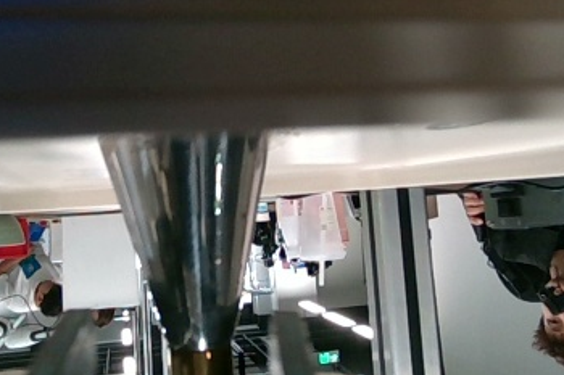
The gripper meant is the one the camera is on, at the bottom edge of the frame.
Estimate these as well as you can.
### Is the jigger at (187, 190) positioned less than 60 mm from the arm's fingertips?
No

